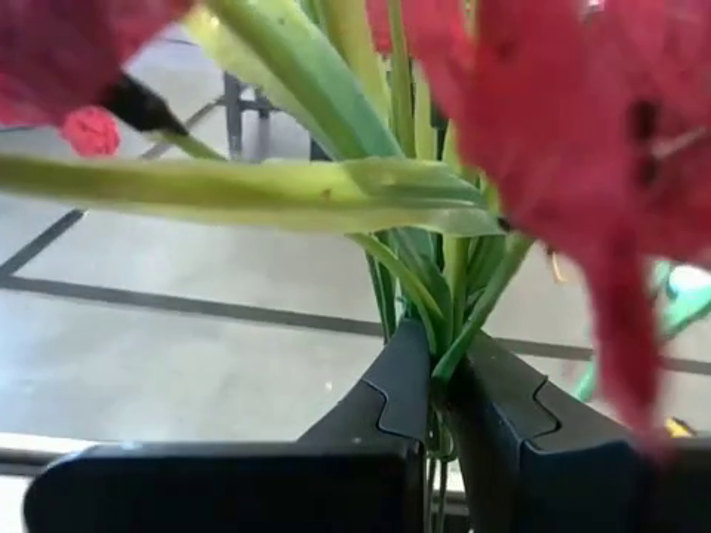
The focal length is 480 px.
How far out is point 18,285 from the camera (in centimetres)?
178.4

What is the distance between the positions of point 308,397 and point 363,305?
0.484m

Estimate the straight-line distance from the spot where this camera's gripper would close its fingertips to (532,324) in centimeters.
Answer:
191.8

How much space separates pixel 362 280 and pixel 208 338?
0.644 metres

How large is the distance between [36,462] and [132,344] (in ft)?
4.279

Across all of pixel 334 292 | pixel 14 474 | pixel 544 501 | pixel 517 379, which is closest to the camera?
pixel 544 501

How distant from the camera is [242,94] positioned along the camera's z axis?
2.802 metres

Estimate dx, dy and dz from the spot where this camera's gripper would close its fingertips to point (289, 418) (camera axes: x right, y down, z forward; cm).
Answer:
(-20.7, 42.2, 130.9)

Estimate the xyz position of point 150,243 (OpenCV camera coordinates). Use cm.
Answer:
(-83.2, -9.5, 204.8)

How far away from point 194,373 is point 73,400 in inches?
12.51

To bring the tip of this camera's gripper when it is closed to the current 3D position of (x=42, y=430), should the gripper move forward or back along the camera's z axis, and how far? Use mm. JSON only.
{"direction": "forward", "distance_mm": 1224}

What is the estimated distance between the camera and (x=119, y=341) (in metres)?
1.608

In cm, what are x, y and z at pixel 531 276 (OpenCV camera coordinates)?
(81.2, 4.4, 215.2)

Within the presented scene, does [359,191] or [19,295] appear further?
[19,295]

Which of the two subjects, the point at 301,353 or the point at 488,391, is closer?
the point at 488,391

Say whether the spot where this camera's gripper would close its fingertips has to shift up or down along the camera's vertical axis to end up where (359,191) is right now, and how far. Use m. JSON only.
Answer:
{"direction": "up", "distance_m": 0.031}

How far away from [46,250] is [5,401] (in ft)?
2.439

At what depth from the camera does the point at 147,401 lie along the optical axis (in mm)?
1426

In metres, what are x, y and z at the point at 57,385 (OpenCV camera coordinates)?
(-0.846, 0.340, 1.448)

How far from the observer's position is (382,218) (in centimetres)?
8.5

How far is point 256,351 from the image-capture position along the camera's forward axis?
1.618 meters

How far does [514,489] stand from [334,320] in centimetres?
171.8

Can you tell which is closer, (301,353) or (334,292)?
(301,353)

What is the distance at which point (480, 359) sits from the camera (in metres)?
0.082

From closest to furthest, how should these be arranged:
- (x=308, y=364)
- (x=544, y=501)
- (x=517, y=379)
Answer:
1. (x=544, y=501)
2. (x=517, y=379)
3. (x=308, y=364)

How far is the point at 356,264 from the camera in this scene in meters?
2.071

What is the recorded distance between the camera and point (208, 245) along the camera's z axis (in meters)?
2.076
